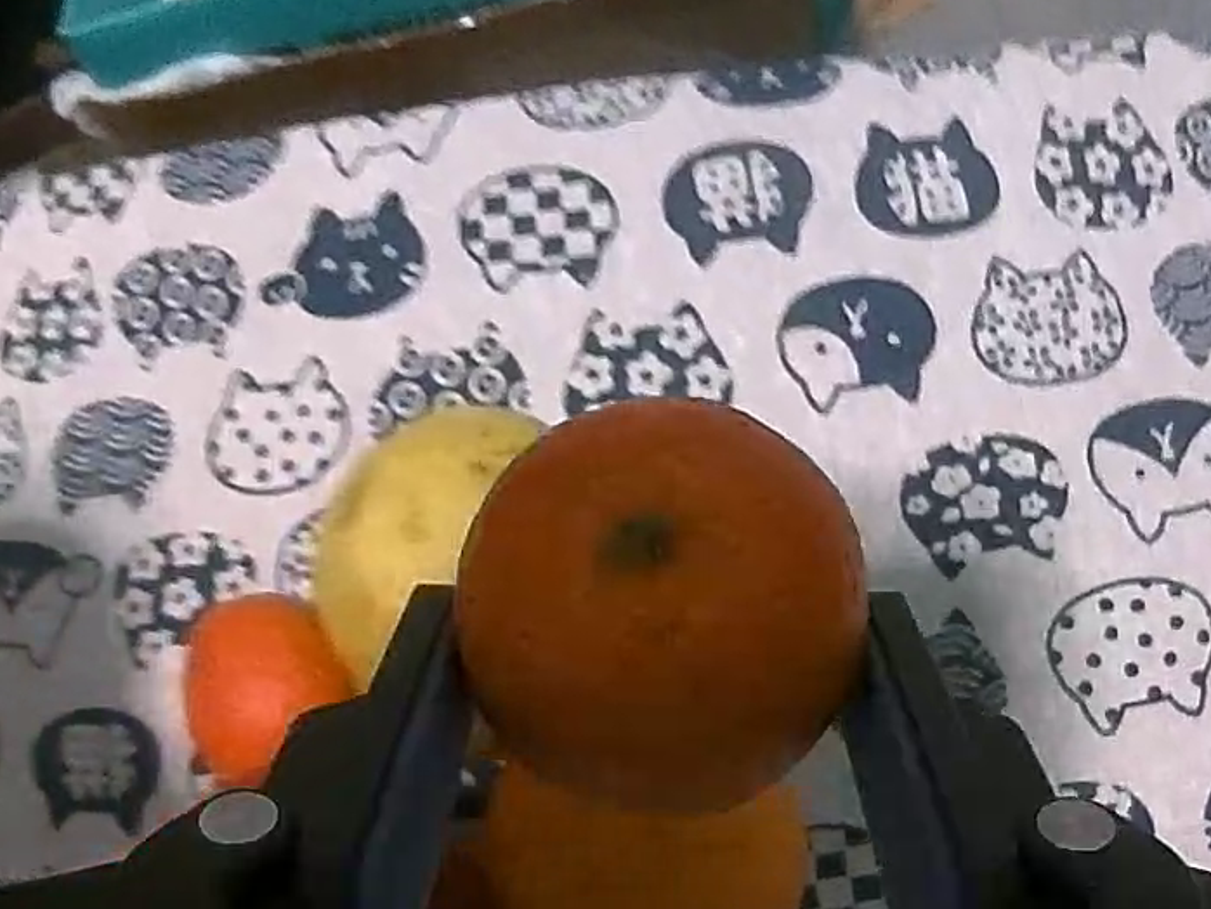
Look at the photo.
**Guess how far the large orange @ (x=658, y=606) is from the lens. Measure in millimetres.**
94 millimetres

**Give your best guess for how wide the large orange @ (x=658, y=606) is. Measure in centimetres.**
4.0 centimetres

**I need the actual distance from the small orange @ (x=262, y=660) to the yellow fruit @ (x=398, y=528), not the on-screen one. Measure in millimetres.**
46 millimetres

